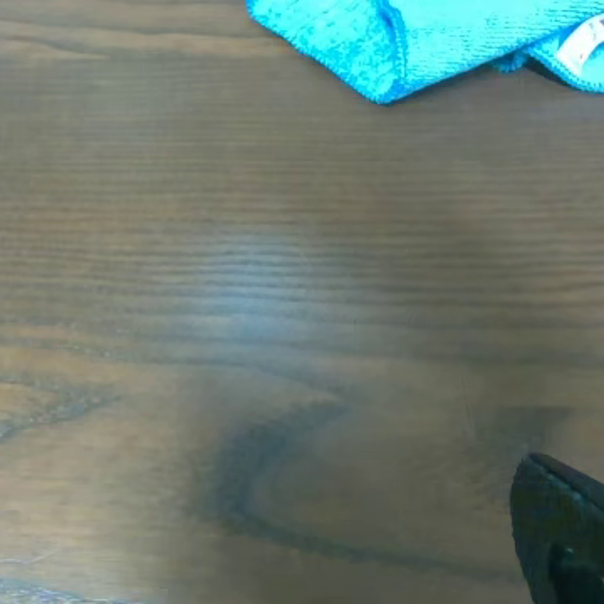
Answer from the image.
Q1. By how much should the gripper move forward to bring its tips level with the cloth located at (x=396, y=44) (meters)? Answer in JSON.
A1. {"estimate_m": 0.211}

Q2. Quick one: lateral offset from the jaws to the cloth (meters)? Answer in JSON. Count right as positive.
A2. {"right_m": 0.072}

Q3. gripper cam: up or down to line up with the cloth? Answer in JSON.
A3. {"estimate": "up"}

